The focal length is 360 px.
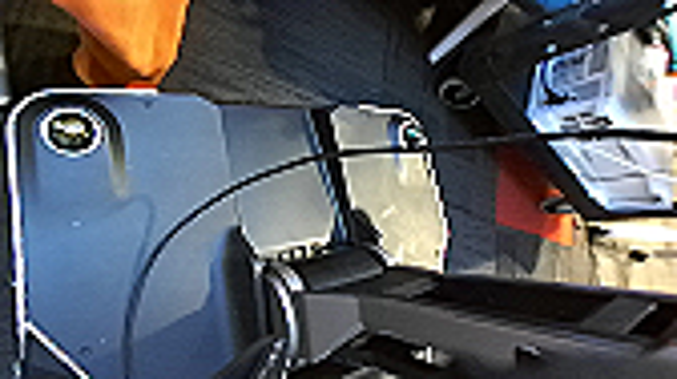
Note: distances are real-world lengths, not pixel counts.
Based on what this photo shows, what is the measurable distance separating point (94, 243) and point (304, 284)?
23.2cm

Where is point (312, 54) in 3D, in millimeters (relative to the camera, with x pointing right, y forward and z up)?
(-52, 881, 354)

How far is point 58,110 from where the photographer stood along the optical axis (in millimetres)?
387

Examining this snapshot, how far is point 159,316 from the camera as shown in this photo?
0.41 metres

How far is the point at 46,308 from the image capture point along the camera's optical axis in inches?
13.95

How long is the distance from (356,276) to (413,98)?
29.30 inches

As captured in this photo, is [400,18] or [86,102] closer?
[86,102]

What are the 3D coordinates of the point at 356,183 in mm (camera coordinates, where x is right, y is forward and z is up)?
(39, 620, 28)

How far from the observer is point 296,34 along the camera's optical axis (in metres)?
0.87

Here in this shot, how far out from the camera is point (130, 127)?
436 mm

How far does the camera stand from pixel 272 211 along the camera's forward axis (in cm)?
54.5

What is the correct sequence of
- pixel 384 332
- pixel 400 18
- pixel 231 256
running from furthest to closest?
pixel 400 18 > pixel 231 256 > pixel 384 332

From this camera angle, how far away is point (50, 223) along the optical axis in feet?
1.21

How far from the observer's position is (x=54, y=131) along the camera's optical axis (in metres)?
0.38

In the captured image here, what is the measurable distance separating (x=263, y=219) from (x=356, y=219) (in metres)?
0.15

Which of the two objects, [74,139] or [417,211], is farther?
[417,211]

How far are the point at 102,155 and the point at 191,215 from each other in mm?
122

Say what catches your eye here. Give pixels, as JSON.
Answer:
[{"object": "garment", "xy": [126, 42]}]
